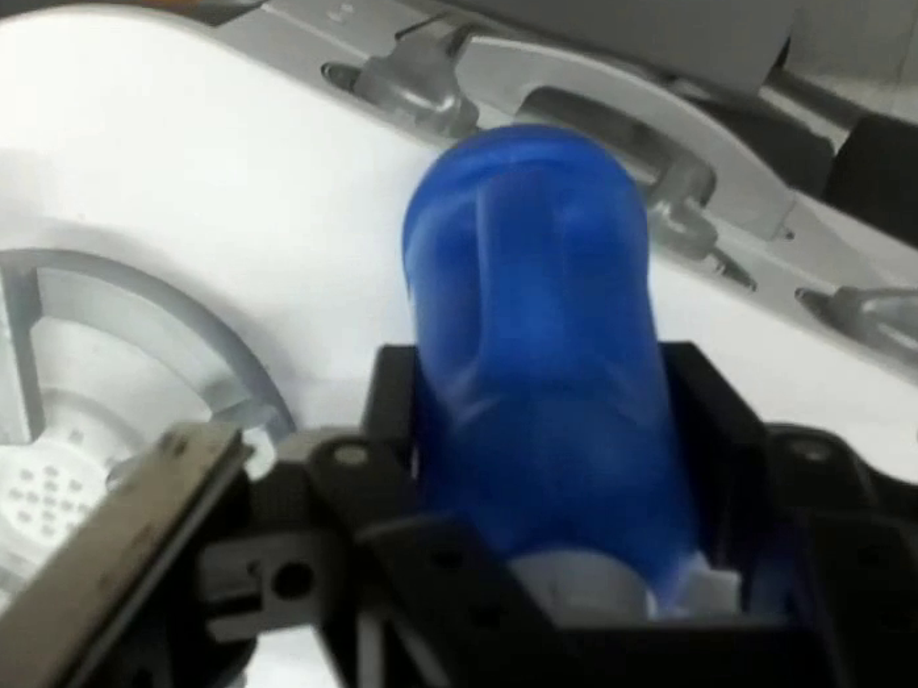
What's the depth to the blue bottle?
It's roughly 126 mm from the lens.
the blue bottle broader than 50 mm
no
